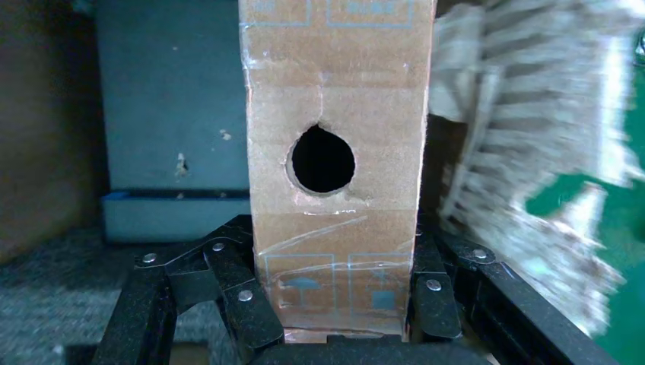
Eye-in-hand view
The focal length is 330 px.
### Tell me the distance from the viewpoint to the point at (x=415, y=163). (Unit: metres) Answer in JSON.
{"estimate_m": 0.090}

